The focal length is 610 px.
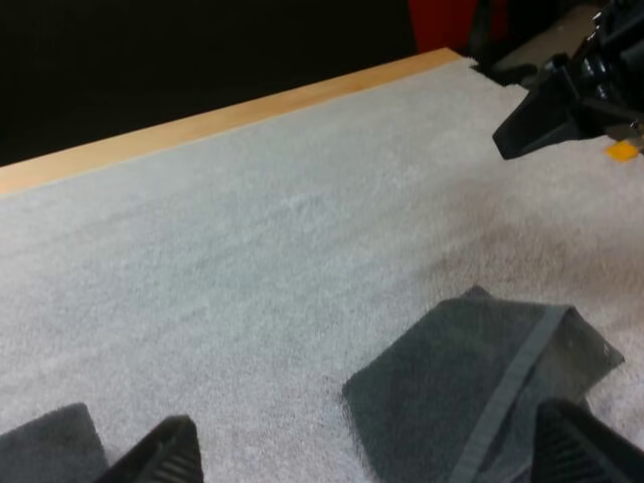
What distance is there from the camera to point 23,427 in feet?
1.077

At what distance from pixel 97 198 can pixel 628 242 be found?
1.520ft

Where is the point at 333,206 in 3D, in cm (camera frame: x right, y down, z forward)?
(-0.1, -3.8, 51.7)

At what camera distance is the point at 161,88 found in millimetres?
641

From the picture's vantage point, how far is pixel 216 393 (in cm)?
37.6

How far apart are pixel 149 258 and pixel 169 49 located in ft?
0.932

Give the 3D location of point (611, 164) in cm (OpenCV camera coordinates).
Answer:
(29.3, -9.3, 65.5)

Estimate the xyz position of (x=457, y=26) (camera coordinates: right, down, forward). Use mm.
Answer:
(167, -308, 843)

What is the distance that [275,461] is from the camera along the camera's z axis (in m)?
0.351

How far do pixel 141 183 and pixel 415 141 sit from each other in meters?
0.280

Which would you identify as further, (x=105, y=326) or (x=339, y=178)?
(x=339, y=178)

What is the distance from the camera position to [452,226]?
0.543 meters

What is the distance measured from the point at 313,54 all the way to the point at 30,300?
449mm

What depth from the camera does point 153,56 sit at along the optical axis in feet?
2.049

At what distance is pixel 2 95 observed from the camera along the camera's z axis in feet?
1.858

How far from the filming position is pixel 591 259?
21.40 inches

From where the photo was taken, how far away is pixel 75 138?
2.006 ft

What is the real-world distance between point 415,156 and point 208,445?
1.198 feet

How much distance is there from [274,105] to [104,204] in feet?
0.661

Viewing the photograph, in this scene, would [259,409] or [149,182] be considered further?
[149,182]

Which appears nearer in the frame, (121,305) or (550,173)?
(121,305)
